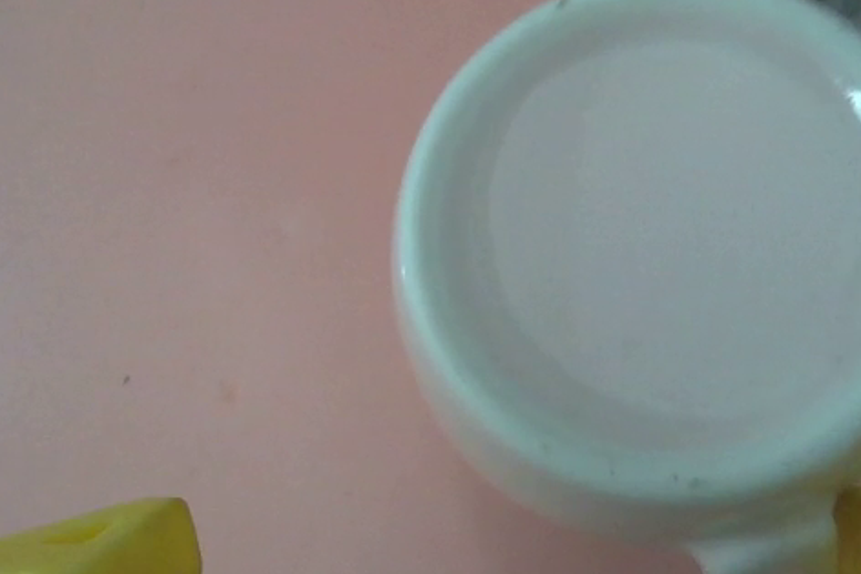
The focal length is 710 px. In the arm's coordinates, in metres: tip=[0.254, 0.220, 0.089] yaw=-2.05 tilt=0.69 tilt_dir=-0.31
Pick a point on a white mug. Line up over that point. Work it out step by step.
White mug: at (675, 228)
Spot straight below the gripper: (555, 484)
Gap right in the image: about 0.020 m
Gap up in the image: about 0.031 m
Image right, in the arm's axes = (cos(yaw), sin(yaw)) = (cos(-2.05), sin(-2.05)) = (-0.461, -0.887)
Image up, in the arm's axes = (-sin(yaw), cos(yaw)) = (0.887, -0.461)
Move = gap right * image right + gap up * image up = 0.020 * (-0.461, -0.887) + 0.031 * (0.887, -0.461) = (0.018, -0.032) m
Goal = tip + move = (0.254, 0.220) + (0.018, -0.032) = (0.272, 0.188) m
Distance to move = sqrt(0.018^2 + (-0.032)^2) = 0.037 m
Lined up before moving (within 0.02 m)? 0.037 >= 0.02, so no
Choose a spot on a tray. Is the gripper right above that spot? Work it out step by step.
Tray: at (197, 28)
Spot straight below the gripper: (555, 484)
Gap right in the image: about -0.098 m
Gap up in the image: about 0.125 m
Image right, in the arm's axes = (cos(yaw), sin(yaw)) = (cos(-2.05), sin(-2.05)) = (-0.461, -0.887)
Image up, in the arm's axes = (-sin(yaw), cos(yaw)) = (0.887, -0.461)
Move = gap right * image right + gap up * image up = -0.098 * (-0.461, -0.887) + 0.125 * (0.887, -0.461) = (0.156, 0.029) m
Goal = tip + move = (0.254, 0.220) + (0.156, 0.029) = (0.410, 0.249) m
Distance to move = sqrt(0.156^2 + 0.029^2) = 0.159 m
Lined up (within 0.02 m)? 0.159 >= 0.02, so no
